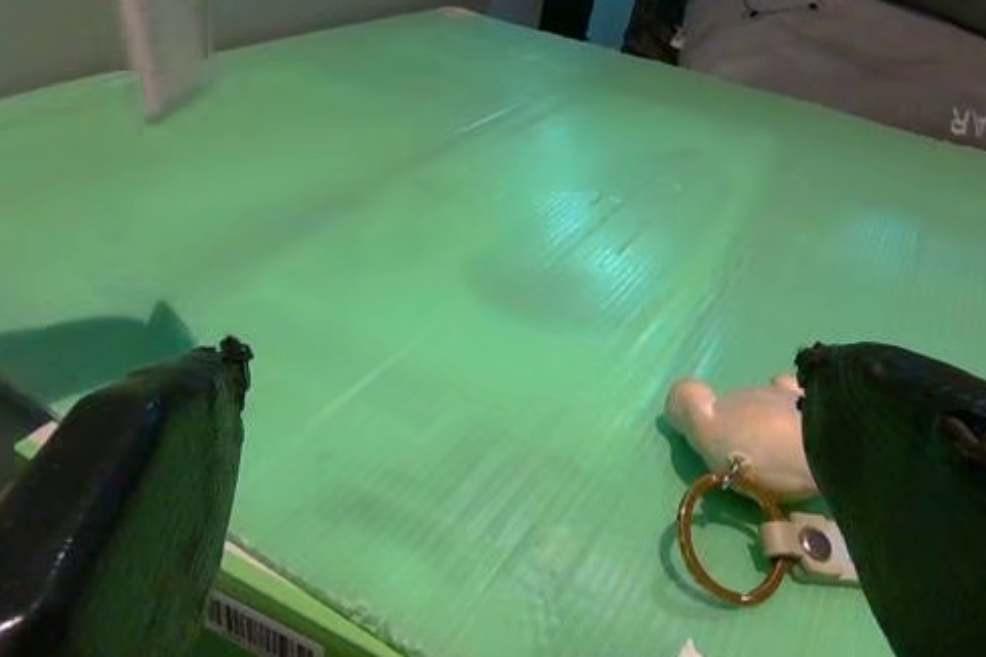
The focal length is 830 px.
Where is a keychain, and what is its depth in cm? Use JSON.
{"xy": [746, 433], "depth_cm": 19.9}
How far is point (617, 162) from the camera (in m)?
0.415
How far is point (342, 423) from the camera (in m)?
0.222
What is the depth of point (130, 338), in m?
0.243
